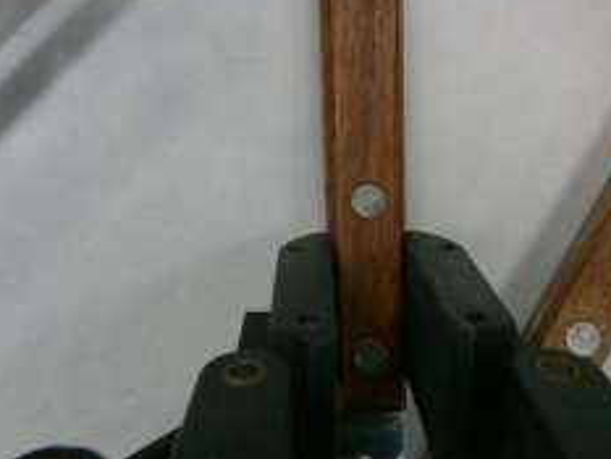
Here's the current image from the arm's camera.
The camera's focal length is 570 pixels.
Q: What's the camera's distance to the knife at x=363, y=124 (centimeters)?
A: 8.6
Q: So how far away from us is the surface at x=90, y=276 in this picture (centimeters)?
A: 11.1
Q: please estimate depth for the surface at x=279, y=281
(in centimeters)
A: 8.2
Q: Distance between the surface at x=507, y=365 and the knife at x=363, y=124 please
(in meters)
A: 0.040
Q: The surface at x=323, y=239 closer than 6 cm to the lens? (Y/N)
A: N.
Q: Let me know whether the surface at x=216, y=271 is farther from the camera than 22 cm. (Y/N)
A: N.
